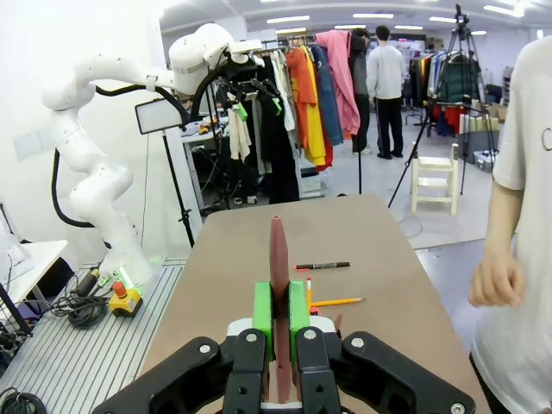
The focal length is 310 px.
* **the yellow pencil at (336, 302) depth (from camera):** 0.619 m
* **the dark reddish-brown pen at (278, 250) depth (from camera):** 0.136 m
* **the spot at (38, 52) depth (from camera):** 1.424 m
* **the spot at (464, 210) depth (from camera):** 2.585 m
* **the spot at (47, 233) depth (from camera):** 2.126 m
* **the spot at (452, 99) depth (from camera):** 3.571 m
